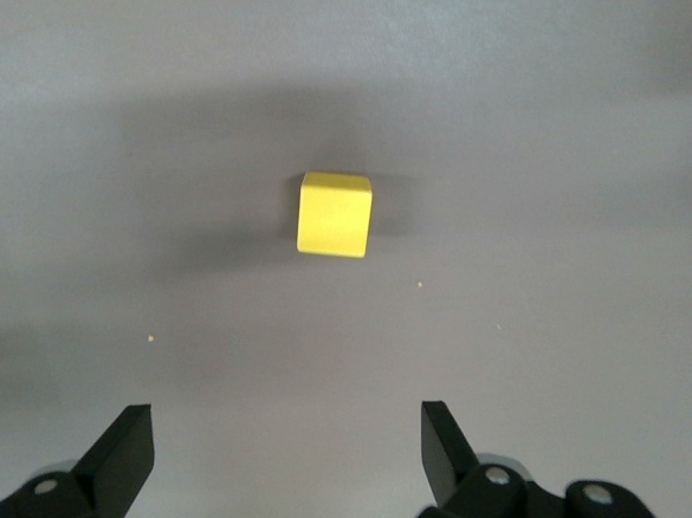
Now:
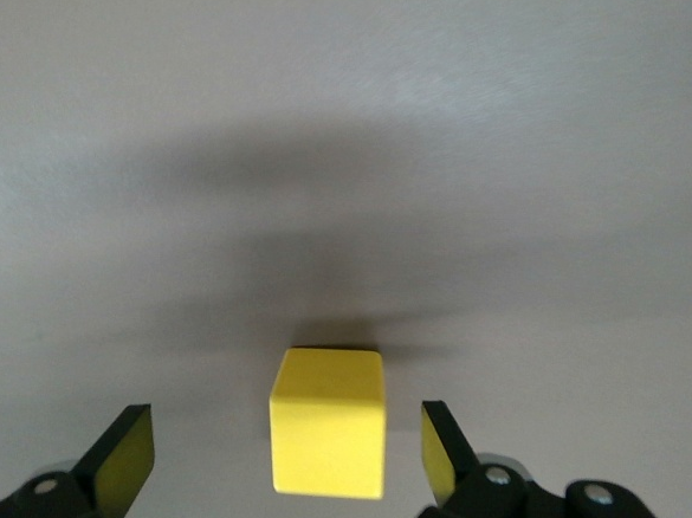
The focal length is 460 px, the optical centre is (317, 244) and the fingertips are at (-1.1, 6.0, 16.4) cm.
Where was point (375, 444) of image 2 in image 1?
[364, 220]
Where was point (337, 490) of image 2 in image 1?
[338, 250]
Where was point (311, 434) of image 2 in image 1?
[325, 211]
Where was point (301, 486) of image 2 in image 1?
[316, 247]
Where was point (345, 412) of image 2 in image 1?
[347, 196]
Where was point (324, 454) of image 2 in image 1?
[332, 225]
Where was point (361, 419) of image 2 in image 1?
[356, 199]
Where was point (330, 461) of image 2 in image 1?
[335, 230]
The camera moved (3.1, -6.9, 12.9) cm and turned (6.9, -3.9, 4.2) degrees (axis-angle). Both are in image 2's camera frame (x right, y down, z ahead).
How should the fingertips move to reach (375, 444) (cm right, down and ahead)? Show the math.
In image 1: (364, 220)
Lens distortion: small
With the camera's turn undone = (364, 220) rotated by (-6.9, 3.9, -4.2) degrees = (396, 271)
Disparity in y = 271 - 444 = -173 px
Pixels from centre = 271 - 244 = 27 px
Depth = (focal length × move down - pixels from centre × move ahead) / disparity = (460 × (-6.9) - 27 × 12.9) / (-173) = (-3174 - 348.3) / (-173) = -3522.3 / (-173) = 20.4 cm
Right of the camera = (x - centre x) × depth / focal length = (375 - 317) × 20.4 / 460 = 2.6 cm
Down from the camera = (y - centre y) × depth / focal length = (444 - 244) × 20.4 / 460 = 8.9 cm
From the fingertips = (right, down, depth) - fingertips = (2.6, 8.9, 20.4) - (-1.1, 6.0, 16.4) = (3.7, 2.9, 4.0) cm
Would closing now pinch that exact spot? no
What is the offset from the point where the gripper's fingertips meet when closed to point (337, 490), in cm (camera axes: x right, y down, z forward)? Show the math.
In image 1: (338, 250)
Lens distortion: small
With the camera's turn undone = (338, 250) rotated by (-6.9, 3.9, -4.2) degrees = (372, 303)
Disparity in y = 303 - 490 = -187 px
Pixels from centre = 303 - 244 = 59 px
Depth = (focal length × move down - pixels from centre × move ahead) / disparity = (460 × (-6.9) - 59 × 12.9) / (-187) = (-3174 - 761.1) / (-187) = -3935.1 / (-187) = 21.0 cm
Right of the camera ≈ 0.9 cm
Down from the camera ≈ 11.4 cm
From the fingertips = (right, down, depth) - fingertips = (0.9, 11.4, 21.0) - (-1.1, 6.0, 16.4) = (2.0, 5.4, 4.6) cm
Would closing now pinch that exact spot? no
